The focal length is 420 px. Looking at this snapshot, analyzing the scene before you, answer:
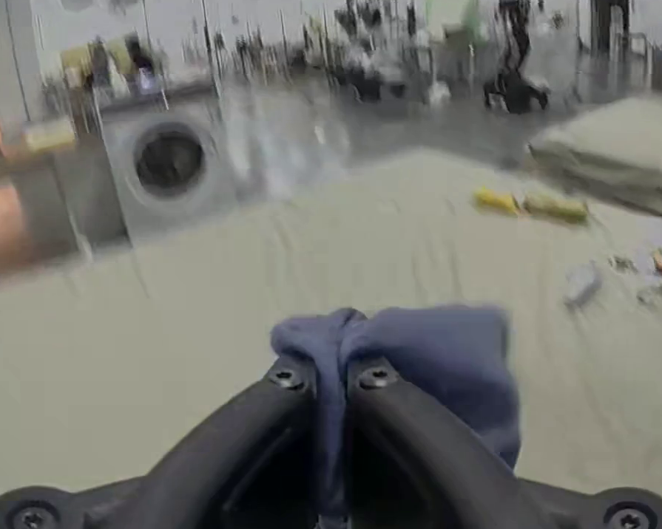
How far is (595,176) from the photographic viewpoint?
58.09 inches

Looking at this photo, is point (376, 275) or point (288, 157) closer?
point (376, 275)

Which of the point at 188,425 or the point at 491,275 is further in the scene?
the point at 491,275

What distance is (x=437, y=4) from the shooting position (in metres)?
4.81

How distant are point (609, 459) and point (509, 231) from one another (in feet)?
1.86

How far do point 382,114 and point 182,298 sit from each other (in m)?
4.01

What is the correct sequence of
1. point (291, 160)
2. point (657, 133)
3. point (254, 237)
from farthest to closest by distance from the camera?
point (291, 160) → point (657, 133) → point (254, 237)

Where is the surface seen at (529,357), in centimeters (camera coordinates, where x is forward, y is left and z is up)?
(57.2, -28.8, -14.9)

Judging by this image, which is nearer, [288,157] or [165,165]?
[165,165]

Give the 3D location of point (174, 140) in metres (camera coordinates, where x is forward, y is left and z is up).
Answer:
(1.857, 0.759, 0.575)

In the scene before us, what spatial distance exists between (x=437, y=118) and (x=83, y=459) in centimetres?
412.1

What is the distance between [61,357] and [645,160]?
1931mm

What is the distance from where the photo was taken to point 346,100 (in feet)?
16.95

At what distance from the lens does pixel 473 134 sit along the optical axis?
3.39 metres

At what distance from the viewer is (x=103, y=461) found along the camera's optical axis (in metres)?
0.46

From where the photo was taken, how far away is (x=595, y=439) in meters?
0.44

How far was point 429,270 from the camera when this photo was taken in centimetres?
78.7

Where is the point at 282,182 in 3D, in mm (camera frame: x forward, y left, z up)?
(2965, 348, 589)

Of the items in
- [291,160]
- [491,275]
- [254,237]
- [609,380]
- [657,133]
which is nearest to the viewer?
[609,380]

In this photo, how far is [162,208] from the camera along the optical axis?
1.94 meters

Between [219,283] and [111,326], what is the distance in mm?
224

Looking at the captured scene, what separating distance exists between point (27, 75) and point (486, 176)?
644.6 centimetres

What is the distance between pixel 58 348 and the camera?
640 millimetres
